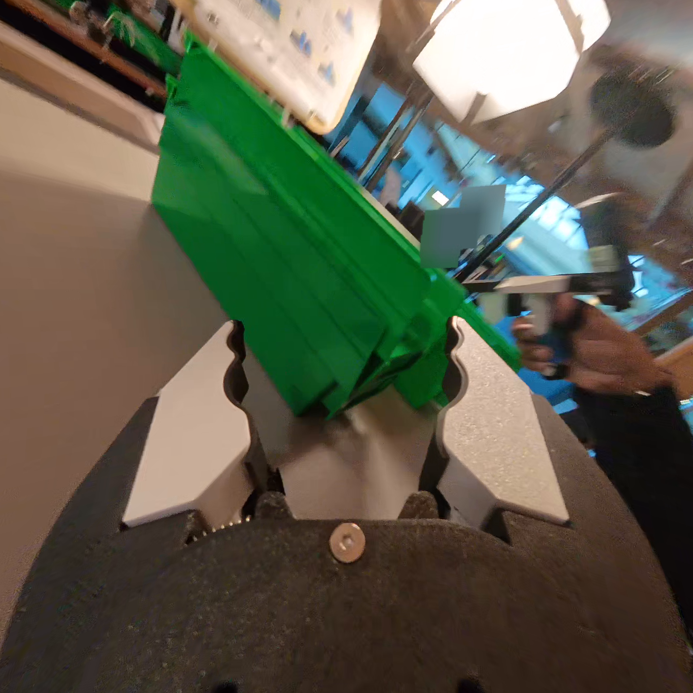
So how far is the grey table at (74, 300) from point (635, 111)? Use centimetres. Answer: 199.5 centimetres.
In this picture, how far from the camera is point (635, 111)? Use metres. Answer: 1.231 metres.
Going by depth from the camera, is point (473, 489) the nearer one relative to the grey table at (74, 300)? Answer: Yes.
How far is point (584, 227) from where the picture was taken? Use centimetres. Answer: 32.9 centimetres.
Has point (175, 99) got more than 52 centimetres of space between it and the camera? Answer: No.
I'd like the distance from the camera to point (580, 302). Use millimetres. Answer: 303 millimetres.
